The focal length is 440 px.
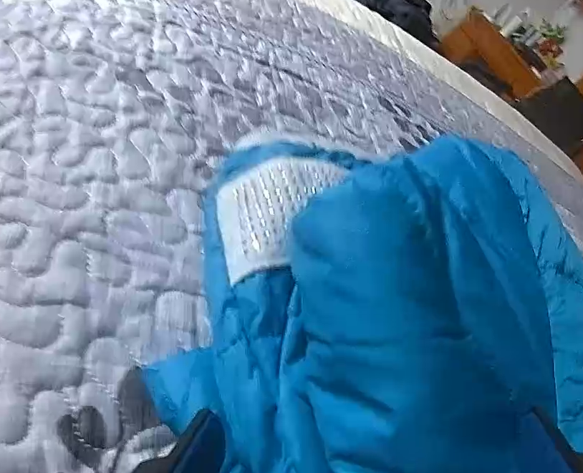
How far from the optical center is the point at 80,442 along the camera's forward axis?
5.12 inches

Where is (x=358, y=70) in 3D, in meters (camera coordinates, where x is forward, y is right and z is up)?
(0.451, 0.065, 0.181)

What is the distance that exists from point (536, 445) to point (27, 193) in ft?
0.70

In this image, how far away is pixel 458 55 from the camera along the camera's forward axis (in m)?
2.70

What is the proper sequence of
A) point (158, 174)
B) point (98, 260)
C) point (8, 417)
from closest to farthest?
point (8, 417) → point (98, 260) → point (158, 174)

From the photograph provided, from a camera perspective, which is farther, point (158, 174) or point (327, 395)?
point (158, 174)

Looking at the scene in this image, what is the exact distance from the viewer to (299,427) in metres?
0.10

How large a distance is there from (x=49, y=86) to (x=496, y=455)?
0.28 metres

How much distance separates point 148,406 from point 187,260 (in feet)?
0.23

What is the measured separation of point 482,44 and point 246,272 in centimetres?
302.4

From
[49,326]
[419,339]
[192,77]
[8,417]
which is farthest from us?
[192,77]

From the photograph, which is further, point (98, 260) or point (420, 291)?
point (98, 260)

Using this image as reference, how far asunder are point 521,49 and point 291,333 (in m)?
3.13

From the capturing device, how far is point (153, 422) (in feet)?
0.49

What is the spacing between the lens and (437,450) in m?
0.09

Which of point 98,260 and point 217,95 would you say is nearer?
point 98,260

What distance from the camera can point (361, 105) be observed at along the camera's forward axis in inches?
15.86

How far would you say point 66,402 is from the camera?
0.446 ft

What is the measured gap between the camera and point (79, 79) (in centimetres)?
23.5

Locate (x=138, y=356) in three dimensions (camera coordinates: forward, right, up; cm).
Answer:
(16.1, -6.1, -4.4)

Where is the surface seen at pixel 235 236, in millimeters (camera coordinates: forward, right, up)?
(135, -17, 0)

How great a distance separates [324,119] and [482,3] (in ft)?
10.37

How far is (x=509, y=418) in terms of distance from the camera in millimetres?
97
